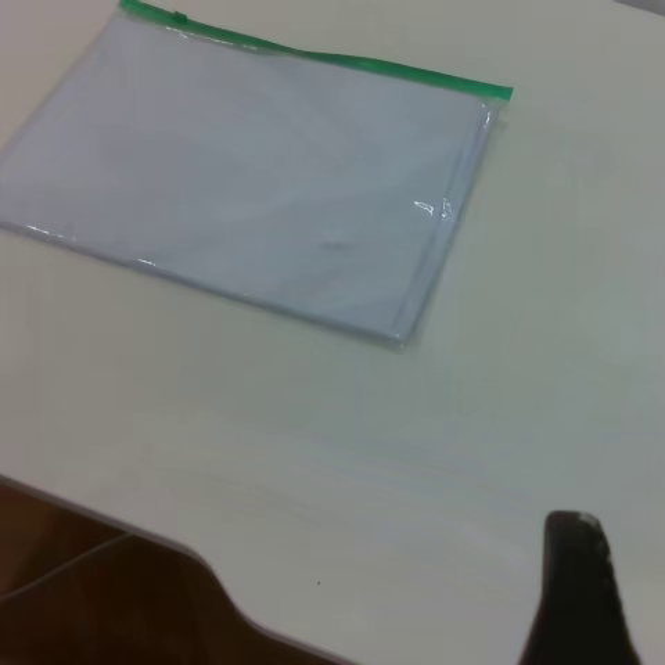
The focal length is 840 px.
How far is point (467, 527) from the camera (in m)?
0.474
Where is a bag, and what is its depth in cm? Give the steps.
Pixel: (262, 193)
Edge pixels: (49, 97), (459, 219)
Apparent size = √((459 − 49)² + (219 − 97)²) = 428 px
Physical size ≈ 31.0 cm
Distance from the camera = focal length × physical size ÷ apparent size = 840 × 31.0 ÷ 428 = 60.8 cm
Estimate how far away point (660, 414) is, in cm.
51.8
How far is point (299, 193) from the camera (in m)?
0.588
